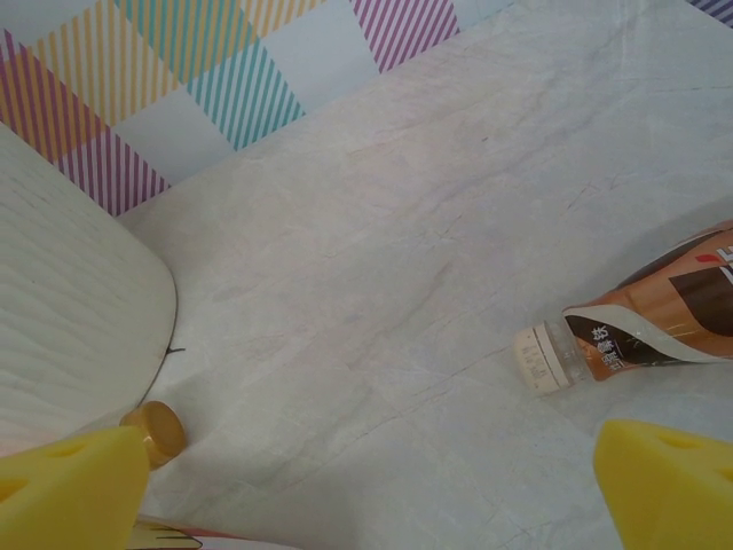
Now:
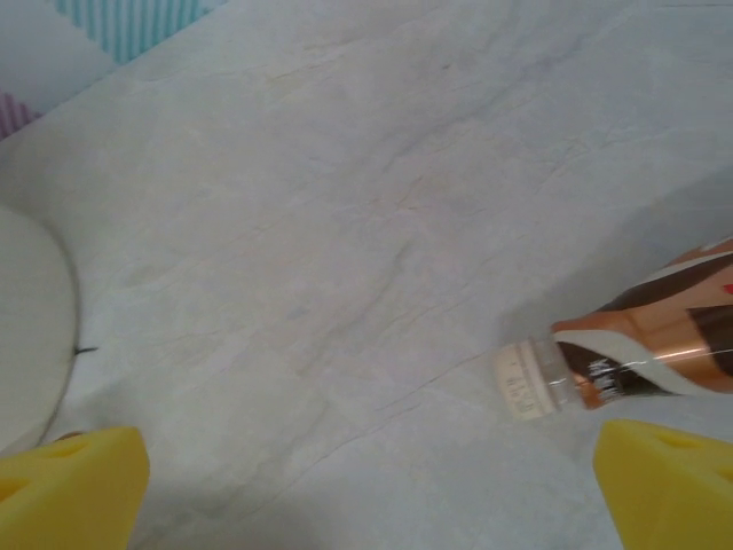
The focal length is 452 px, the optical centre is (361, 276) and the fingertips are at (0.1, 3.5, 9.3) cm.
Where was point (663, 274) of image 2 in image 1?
[655, 262]
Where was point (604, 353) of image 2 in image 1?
[605, 322]
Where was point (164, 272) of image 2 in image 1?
[247, 290]
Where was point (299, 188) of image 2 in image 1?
[362, 227]
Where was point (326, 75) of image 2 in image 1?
[391, 149]
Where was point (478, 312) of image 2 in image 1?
[504, 313]
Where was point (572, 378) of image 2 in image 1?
[579, 347]
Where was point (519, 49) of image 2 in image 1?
[542, 125]
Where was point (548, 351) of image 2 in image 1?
[560, 331]
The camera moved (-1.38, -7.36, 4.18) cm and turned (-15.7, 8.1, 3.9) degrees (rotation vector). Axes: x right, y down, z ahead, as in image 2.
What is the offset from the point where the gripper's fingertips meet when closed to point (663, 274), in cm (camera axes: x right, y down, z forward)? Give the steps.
Match in image 1: (655, 262)
Lens distortion: small
Corrected for the turn = (655, 262) rotated by (15.7, -8.1, -3.9) degrees = (577, 122)
Shift in y = 122 - 274 = -152 px
Pixels from centre = 122 - 276 = -154 px
Depth = (focal length * move down - pixels from centre * move ahead) / shift = (452 * (-7.36) - (-154) * 4.18) / (-152) = (-3326.72 - (-643.72)) / (-152) = -2683 / (-152) = 17.7 cm
Right of the camera: about 12.0 cm
Down from the camera: about -0.1 cm
Offset = (right, down, depth) - fingertips = (12.0, -0.1, 17.7) - (0.1, 3.5, 9.3) = (11.9, -3.6, 8.4) cm
Between the fingers? no
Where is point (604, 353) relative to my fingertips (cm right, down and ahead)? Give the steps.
Match in image 1: (605, 322)
Lens distortion: small
Corrected for the turn = (605, 322) rotated by (15.7, -8.1, -3.9) degrees = (529, 184)
Shift in y = 184 - 353 = -169 px
Pixels from centre = 184 - 276 = -92 px
Depth = (focal length * move down - pixels from centre * move ahead) / shift = (452 * (-7.36) - (-92) * 4.18) / (-169) = (-3326.72 - (-384.56)) / (-169) = -2942.16 / (-169) = 17.4 cm
Right of the camera = (x - centre x) * depth / focal length = (604 - 361) * 17.4 / 452 = 9.4 cm
Down from the camera = (y - centre y) * depth / focal length = (353 - 276) * 17.4 / 452 = 3.0 cm
Offset = (right, down, depth) - fingertips = (9.4, 3.0, 17.4) - (0.1, 3.5, 9.3) = (9.3, -0.5, 8.1) cm
Between the fingers? no
